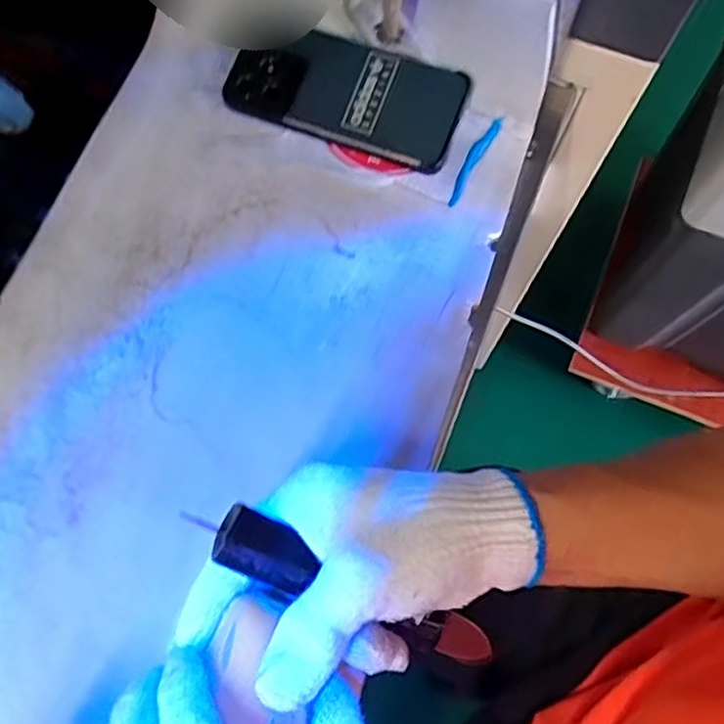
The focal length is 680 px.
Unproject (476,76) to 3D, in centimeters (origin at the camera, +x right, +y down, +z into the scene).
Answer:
(8.2, -20.3, 48.3)

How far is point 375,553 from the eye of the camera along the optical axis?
293 millimetres

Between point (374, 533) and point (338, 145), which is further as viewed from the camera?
point (338, 145)

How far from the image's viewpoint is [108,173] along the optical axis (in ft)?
1.55

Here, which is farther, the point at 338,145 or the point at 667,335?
the point at 667,335

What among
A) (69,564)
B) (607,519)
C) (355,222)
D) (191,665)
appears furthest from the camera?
(355,222)

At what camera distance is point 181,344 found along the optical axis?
438 mm

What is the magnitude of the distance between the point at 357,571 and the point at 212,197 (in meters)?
0.29

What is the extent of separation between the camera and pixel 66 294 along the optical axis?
0.45 m

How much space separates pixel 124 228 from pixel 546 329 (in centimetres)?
51.3

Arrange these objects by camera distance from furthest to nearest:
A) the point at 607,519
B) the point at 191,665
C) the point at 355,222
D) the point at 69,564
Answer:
the point at 355,222
the point at 69,564
the point at 607,519
the point at 191,665

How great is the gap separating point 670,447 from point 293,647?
0.722 ft

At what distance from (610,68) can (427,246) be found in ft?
0.66

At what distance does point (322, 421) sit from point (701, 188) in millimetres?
550

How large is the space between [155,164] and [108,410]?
0.587 feet

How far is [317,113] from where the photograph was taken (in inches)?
18.89

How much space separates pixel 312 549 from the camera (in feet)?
1.04

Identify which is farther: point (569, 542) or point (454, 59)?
point (454, 59)

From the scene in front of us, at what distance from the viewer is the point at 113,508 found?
403mm

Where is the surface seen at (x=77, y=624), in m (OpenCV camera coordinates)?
(-0.160, 0.148, 0.382)

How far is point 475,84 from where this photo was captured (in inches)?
19.18

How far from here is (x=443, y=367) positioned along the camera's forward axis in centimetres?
44.3

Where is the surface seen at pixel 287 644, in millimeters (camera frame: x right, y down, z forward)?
(-31, 119, 285)
